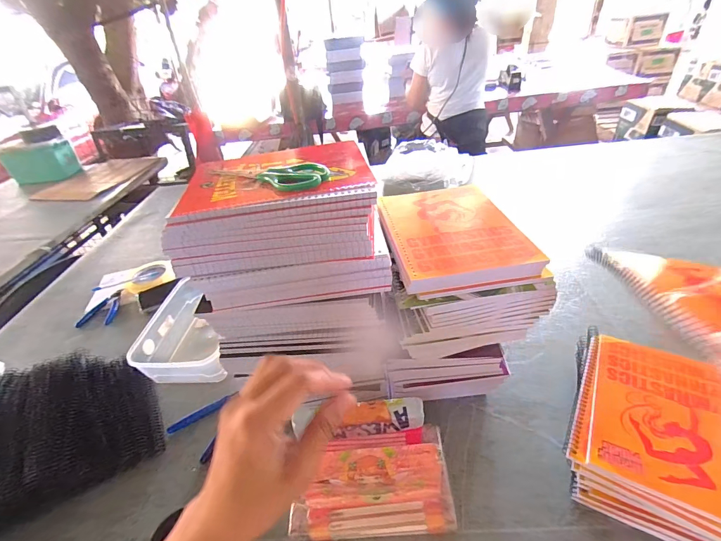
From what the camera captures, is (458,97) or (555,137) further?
(555,137)

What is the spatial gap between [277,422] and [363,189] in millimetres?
217

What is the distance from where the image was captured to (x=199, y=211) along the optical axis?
13.19 inches

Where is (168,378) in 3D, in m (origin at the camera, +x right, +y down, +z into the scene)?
(-0.349, 0.196, 0.647)

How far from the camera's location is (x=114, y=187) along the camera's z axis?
6.471 ft

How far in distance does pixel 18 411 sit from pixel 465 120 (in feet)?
6.71

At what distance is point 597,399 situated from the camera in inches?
16.53

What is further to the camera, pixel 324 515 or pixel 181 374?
pixel 181 374

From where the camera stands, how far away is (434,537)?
401 mm

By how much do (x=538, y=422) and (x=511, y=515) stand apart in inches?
5.05

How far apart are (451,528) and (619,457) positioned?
0.624 ft

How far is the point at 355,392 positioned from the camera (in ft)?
1.64

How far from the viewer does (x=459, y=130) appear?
194.8cm

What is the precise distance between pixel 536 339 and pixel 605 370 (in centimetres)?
16.0

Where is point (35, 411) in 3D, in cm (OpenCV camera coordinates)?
(-51.4, 22.3, 56.4)

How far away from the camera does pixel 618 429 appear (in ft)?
1.28

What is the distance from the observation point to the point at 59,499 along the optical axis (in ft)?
1.59

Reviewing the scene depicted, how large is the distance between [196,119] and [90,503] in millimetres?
2263

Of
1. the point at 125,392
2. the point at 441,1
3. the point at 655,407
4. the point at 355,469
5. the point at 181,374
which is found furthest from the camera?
the point at 441,1

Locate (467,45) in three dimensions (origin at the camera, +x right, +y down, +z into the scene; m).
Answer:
(0.503, -1.059, 1.682)

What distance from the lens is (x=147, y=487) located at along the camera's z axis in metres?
0.48

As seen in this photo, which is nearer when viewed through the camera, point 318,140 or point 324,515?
point 324,515

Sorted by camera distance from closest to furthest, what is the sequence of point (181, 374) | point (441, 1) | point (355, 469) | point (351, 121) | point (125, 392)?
point (355, 469)
point (125, 392)
point (181, 374)
point (441, 1)
point (351, 121)
